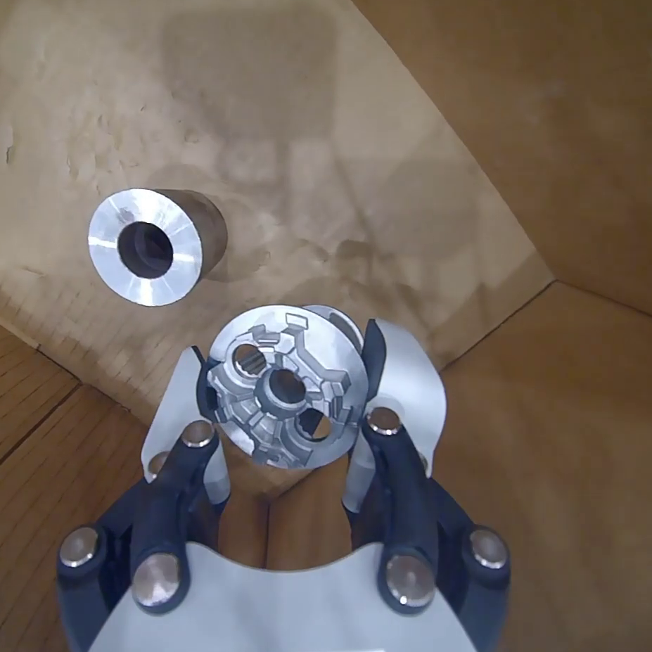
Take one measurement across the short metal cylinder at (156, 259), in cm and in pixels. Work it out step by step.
Actual size ≈ 3.8 cm
Opposite edges: (155, 305), (159, 190)
Size in the image = √((159 − 155)² + (305 − 190)²) = 115 px
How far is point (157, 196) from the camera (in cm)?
10.6
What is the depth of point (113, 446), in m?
0.18
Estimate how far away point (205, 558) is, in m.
0.06
